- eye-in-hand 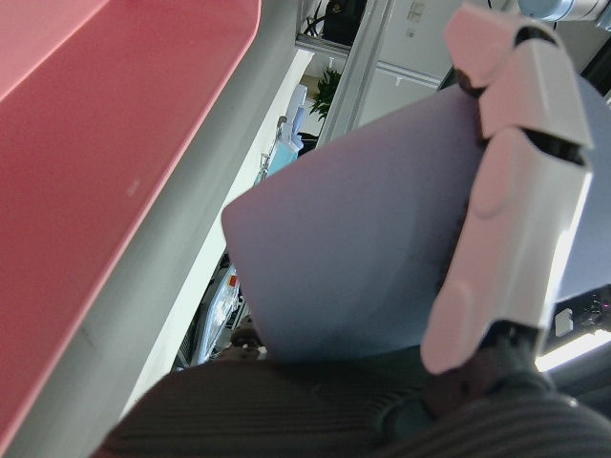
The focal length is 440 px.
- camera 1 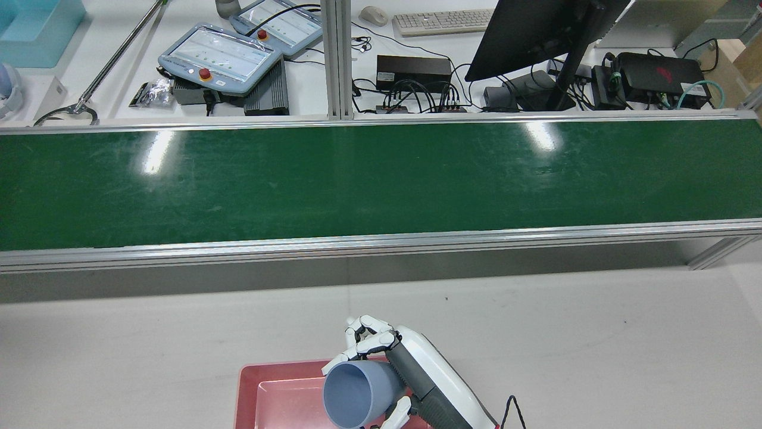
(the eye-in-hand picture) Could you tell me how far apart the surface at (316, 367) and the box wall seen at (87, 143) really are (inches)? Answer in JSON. {"value_in": 8.1}
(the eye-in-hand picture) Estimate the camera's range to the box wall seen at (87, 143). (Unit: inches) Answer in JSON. {"value_in": 9.8}
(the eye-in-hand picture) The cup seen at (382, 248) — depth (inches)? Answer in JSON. {"value_in": 4.1}
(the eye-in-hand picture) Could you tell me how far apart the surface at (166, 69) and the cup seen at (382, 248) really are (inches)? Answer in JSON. {"value_in": 9.6}
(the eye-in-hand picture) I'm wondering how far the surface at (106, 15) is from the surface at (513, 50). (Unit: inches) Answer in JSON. {"value_in": 11.7}
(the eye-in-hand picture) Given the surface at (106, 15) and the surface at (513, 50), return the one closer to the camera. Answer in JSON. {"value": "surface at (513, 50)"}
